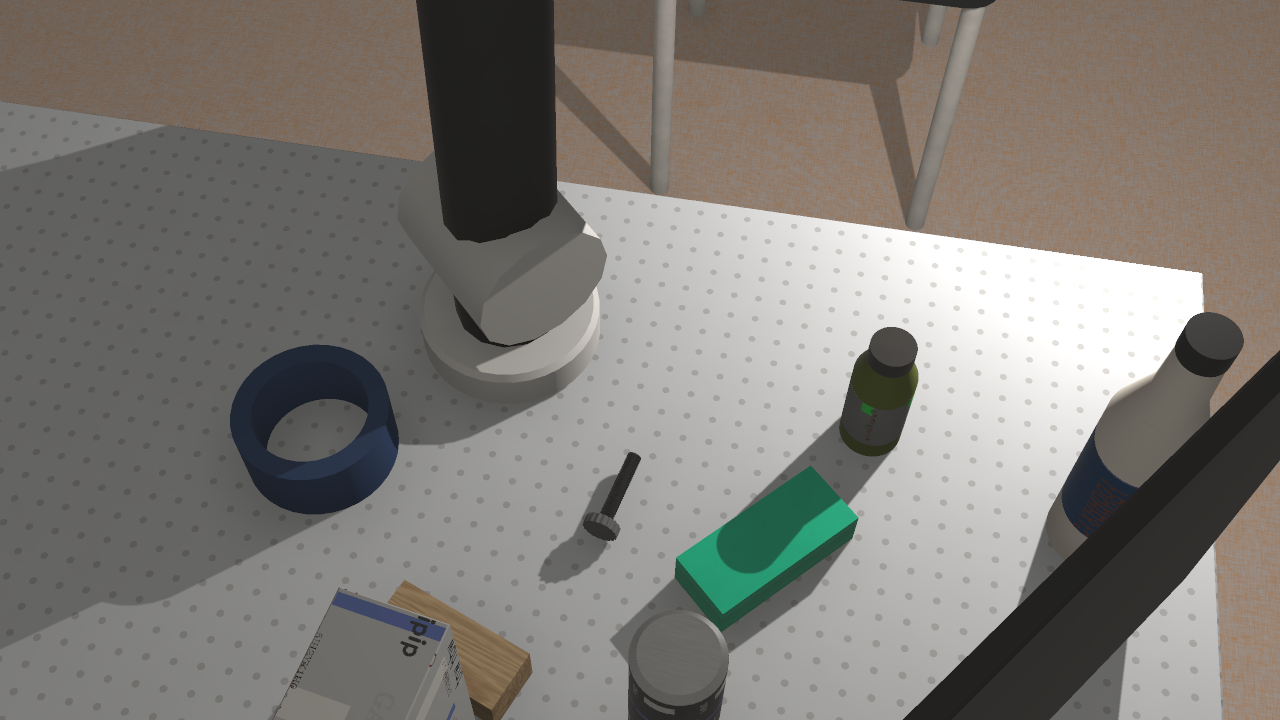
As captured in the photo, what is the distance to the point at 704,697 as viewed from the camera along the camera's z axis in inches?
28.96

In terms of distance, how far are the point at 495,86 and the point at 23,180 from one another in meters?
0.513

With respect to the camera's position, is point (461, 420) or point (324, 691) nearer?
point (324, 691)

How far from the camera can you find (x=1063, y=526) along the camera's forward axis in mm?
904

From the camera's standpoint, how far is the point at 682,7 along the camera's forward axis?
232.4cm

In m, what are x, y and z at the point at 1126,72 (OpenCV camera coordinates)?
(0.773, -0.457, 2.253)

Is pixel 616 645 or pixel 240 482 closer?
pixel 616 645

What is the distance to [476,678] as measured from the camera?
843mm

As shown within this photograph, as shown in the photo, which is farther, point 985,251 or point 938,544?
point 985,251

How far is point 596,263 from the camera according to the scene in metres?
0.916

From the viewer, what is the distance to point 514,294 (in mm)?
884

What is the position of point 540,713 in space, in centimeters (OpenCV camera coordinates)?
(-6.1, 21.5, 86.4)

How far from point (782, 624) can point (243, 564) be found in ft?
1.143

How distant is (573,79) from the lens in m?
2.234

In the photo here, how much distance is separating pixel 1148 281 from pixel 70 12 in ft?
6.165

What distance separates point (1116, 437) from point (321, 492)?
1.605ft

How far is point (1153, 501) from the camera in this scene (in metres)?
0.374

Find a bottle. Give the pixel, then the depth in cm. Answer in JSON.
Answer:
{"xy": [880, 393], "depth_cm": 90.0}
